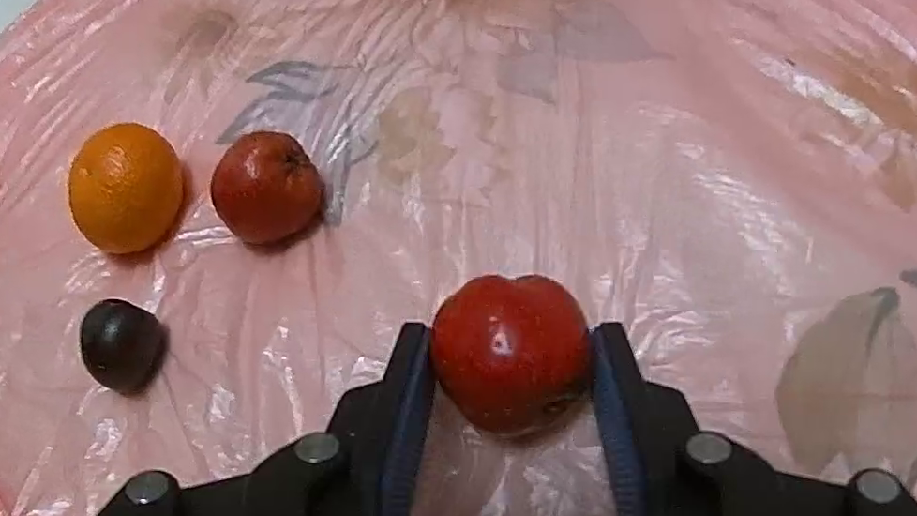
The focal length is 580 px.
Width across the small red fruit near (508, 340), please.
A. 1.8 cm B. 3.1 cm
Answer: B
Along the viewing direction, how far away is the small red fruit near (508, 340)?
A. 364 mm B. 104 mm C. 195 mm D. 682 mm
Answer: B
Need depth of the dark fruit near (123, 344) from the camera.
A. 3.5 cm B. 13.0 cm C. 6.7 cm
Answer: B
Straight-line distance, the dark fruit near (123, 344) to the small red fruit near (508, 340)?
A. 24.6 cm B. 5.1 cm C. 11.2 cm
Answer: C
